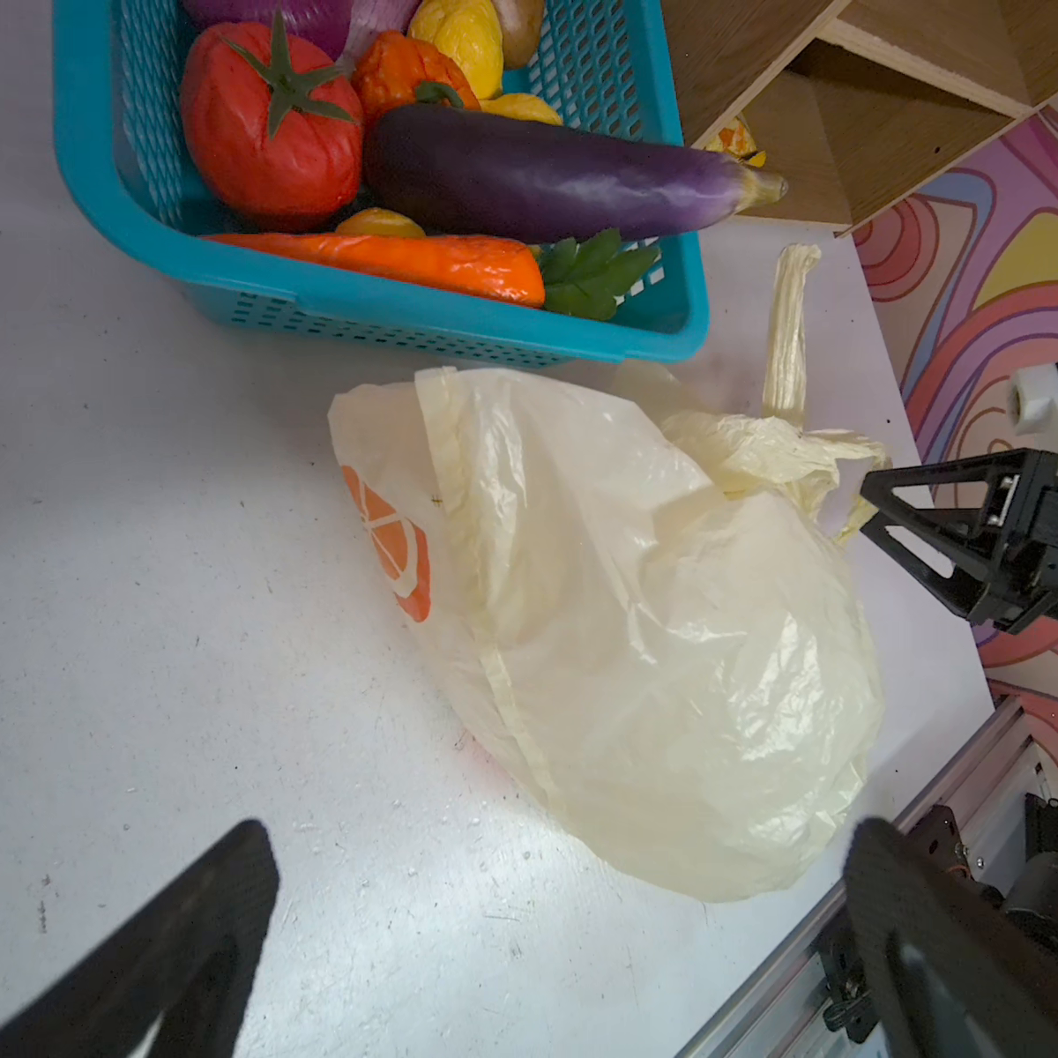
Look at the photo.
**Should I tell a person facing the camera to turn to their left from the eggplant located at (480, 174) to find the tomato located at (269, 108)?**
No

**From the camera's view, which side of the eggplant faces away from the tomato located at (269, 108), right or left, so a sideways reach there won't hit the tomato located at (269, 108)?**
Right

